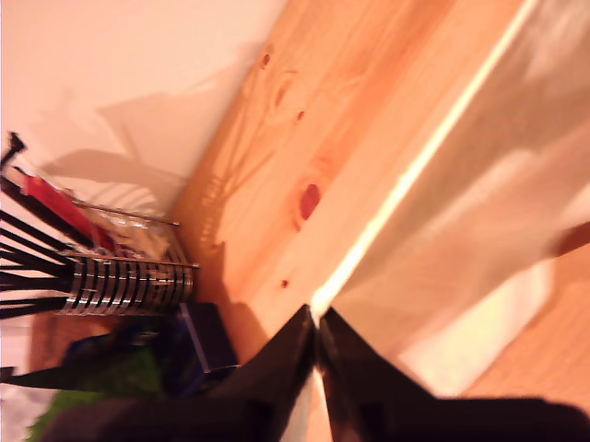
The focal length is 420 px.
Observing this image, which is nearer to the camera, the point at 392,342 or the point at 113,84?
the point at 392,342

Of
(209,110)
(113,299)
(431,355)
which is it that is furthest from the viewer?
(209,110)

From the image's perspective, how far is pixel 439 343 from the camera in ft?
1.048

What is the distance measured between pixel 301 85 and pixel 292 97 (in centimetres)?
1.7

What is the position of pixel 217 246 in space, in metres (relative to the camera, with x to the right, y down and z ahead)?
(-0.108, 0.021, 0.511)

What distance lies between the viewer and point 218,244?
51.1cm

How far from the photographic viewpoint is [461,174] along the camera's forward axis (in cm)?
33.1

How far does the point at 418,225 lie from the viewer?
0.347 m

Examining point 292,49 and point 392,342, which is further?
point 292,49

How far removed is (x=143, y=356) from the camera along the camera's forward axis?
432 mm

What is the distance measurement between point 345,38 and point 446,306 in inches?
11.42

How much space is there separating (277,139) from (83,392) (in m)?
0.315

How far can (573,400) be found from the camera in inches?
10.24

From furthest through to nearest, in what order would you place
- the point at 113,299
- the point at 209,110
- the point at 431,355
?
1. the point at 209,110
2. the point at 113,299
3. the point at 431,355

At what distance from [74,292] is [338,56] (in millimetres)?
346

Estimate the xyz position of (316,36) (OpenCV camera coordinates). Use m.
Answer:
(0.013, -0.214, 0.463)

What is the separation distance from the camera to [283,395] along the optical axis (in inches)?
3.19

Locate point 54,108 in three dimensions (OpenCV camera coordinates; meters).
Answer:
(-0.272, -0.132, 0.455)

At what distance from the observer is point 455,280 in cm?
32.0

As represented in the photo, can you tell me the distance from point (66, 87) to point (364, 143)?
1.064ft

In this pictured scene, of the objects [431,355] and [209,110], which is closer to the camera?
[431,355]

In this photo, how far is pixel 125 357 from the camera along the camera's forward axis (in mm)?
423

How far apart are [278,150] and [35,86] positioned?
0.848ft
